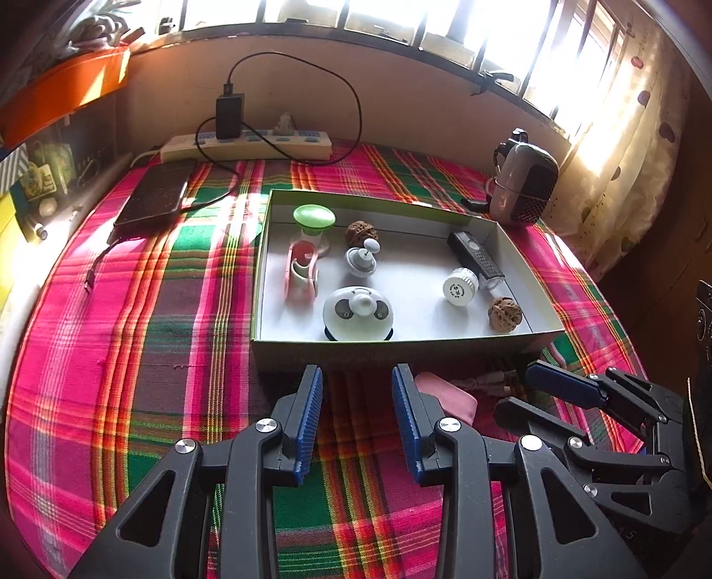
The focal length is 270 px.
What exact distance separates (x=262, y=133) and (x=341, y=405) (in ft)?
1.28

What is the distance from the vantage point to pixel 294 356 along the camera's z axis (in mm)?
136

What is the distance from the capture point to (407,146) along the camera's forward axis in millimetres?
481

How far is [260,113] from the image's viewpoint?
1.213 ft

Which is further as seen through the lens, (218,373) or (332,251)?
(332,251)

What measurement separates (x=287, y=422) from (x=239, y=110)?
0.39m

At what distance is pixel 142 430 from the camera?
10.6 cm

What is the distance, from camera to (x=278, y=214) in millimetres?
226

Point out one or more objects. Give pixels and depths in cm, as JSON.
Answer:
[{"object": "plaid cloth", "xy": [134, 339], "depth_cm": 13.7}, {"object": "walnut", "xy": [362, 232], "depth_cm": 21.4}]

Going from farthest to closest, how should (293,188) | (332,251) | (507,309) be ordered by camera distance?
(293,188)
(332,251)
(507,309)

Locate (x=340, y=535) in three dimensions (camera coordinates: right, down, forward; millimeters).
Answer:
(-8, 116, 101)

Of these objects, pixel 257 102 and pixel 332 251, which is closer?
pixel 332 251

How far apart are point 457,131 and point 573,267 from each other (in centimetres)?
35.3

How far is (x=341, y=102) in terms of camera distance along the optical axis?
1.276ft

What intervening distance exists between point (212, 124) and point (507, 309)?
1.600ft

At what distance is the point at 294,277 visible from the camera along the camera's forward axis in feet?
0.60

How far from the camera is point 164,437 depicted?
0.358 feet

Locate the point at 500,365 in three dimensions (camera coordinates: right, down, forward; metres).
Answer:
(0.113, 0.049, 0.189)
